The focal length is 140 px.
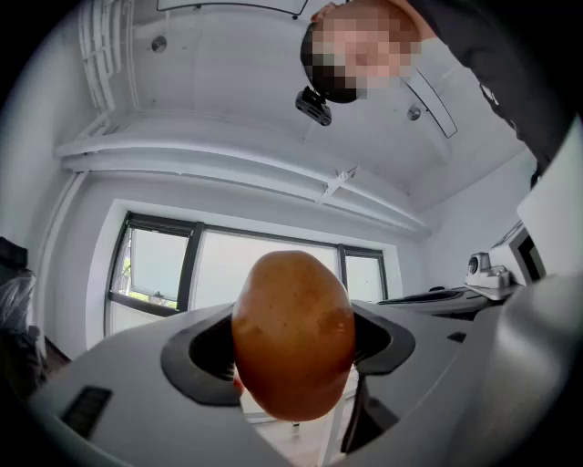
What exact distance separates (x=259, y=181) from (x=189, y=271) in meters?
0.981

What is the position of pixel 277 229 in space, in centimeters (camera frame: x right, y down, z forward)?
(-13.7, -5.1, 131.9)

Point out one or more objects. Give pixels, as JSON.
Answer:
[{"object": "food", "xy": [293, 337]}]

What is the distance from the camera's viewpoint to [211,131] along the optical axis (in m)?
1.153

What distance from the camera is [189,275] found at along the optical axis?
101.8 centimetres

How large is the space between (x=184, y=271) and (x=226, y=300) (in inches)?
18.24

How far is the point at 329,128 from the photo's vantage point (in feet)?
4.868

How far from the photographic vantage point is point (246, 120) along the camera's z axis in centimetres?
139.1

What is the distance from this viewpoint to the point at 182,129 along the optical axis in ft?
3.384

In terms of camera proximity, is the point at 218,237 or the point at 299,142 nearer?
the point at 218,237

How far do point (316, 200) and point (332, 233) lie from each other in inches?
16.16

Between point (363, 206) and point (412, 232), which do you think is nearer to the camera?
point (363, 206)

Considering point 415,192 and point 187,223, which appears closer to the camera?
point 187,223

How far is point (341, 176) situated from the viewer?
919 millimetres

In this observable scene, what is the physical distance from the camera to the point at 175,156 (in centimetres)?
72.7

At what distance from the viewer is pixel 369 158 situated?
72.83 inches

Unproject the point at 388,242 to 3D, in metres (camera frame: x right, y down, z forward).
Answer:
(1.398, 0.108, 1.749)

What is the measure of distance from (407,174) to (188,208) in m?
3.317
